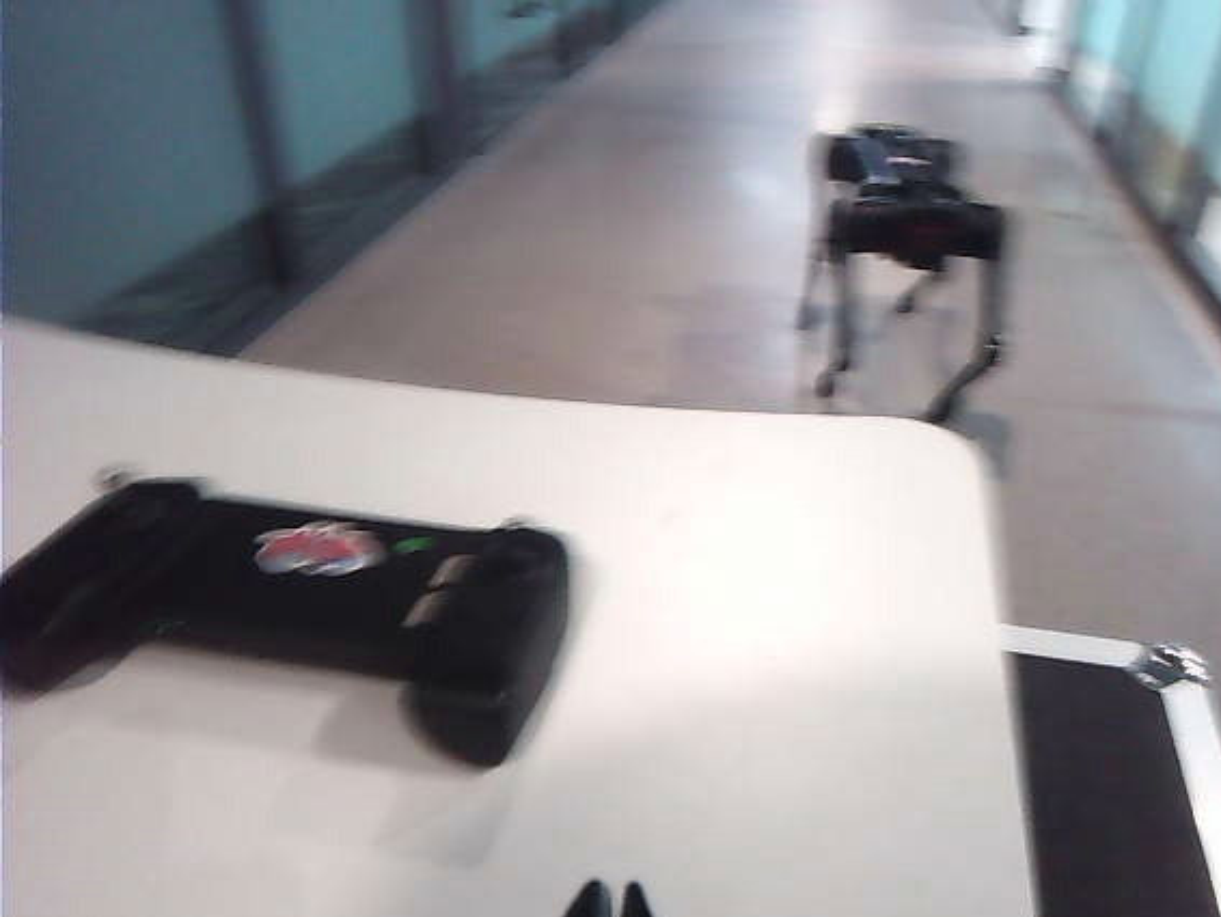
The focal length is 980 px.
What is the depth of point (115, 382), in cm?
58.6
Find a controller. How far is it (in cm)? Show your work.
Location: (447, 609)
Edge pixels: (16, 565), (555, 654)
Apparent span = √((555 − 16)² + (654 − 565)²) = 546 px
True span ≈ 21.8 cm
Distance from the camera = focal length × true span ÷ apparent span = 980 × 21.8 ÷ 546 = 39.1 cm
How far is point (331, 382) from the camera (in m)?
0.596
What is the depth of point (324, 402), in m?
0.575
